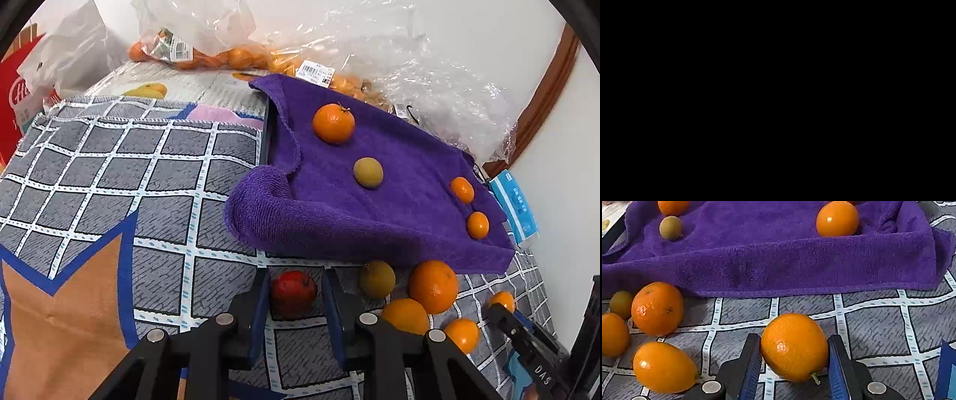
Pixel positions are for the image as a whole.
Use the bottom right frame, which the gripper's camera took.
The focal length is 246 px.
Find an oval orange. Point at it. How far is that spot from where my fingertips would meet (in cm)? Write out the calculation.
Where the fingertips would meet: pixel (796, 346), depth ≈ 12.9 cm
Oval orange: pixel (794, 346), depth ≈ 10.1 cm
Ahead = object depth - fingertip depth = 10.1 - 12.9 = -2.8 cm
Right of the fingertips ≈ -0.1 cm
Down from the fingertips ≈ -0.8 cm
Straight-line distance = √(ahead² + right² + down²) = √((-2.8)² + (-0.1)² + (-0.8)²) = 2.9 cm
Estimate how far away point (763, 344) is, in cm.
10.9
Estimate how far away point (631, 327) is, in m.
0.166
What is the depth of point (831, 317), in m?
0.146
